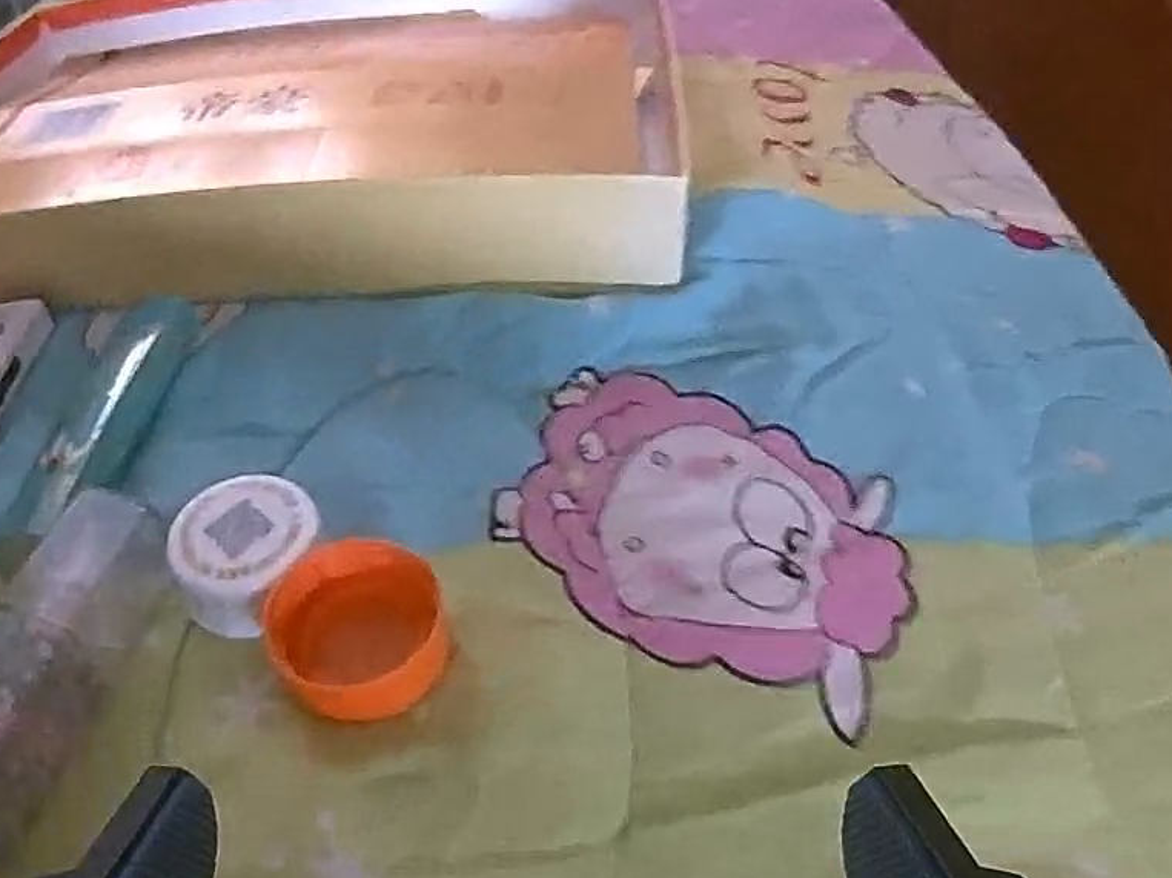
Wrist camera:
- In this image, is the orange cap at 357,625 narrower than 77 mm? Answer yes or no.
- yes
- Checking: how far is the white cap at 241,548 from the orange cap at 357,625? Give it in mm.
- 26 mm
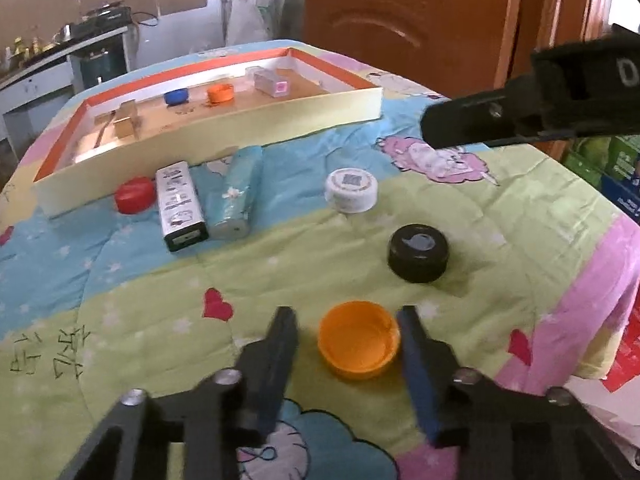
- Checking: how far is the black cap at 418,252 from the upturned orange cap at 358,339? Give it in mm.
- 50 mm
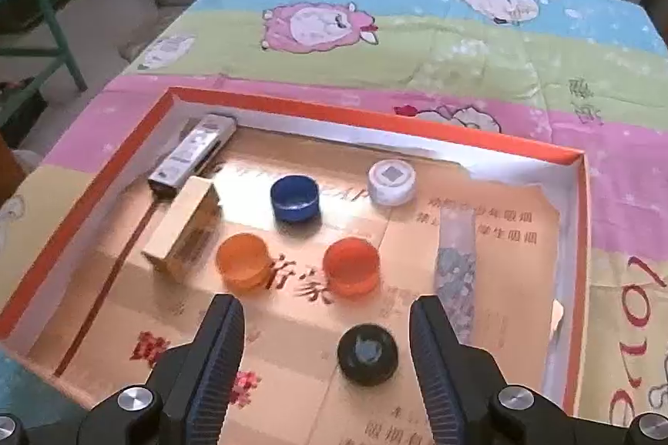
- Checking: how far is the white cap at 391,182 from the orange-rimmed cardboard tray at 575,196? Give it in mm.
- 113 mm
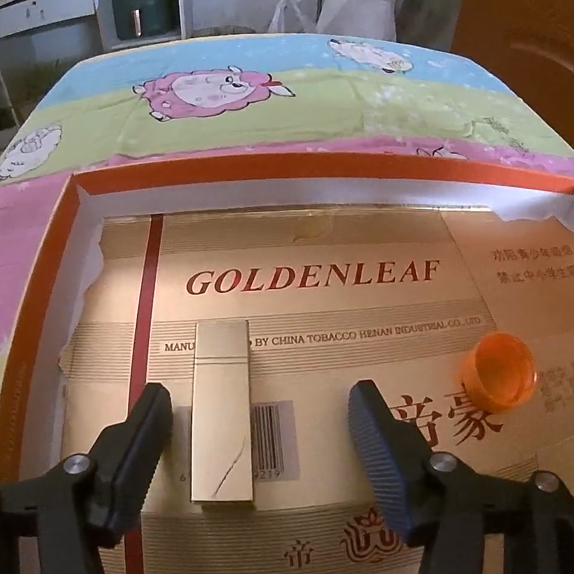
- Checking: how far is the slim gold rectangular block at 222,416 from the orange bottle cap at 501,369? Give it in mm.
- 105 mm
